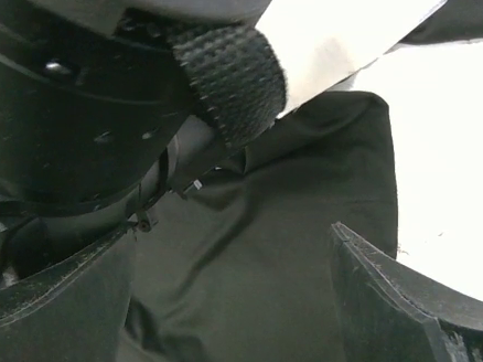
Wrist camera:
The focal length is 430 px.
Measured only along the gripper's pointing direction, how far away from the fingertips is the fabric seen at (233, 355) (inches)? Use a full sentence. Measured along the approach axis, the fingertips are short of the fabric seen at (233, 355) by 0.6 inches.
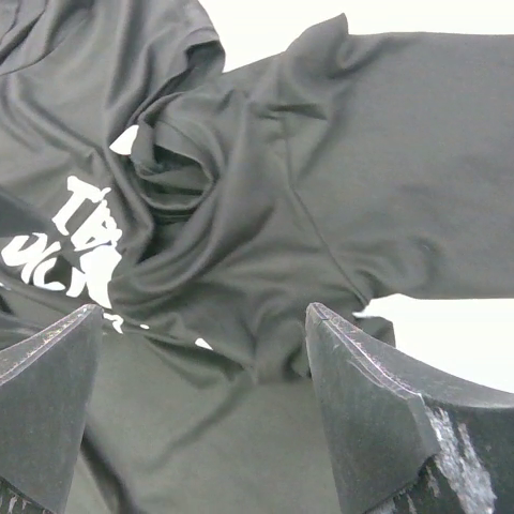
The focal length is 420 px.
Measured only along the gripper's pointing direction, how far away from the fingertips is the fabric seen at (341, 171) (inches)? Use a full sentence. Measured along the approach axis, the fingertips are short of the fabric seen at (341, 171) by 4.8 inches.
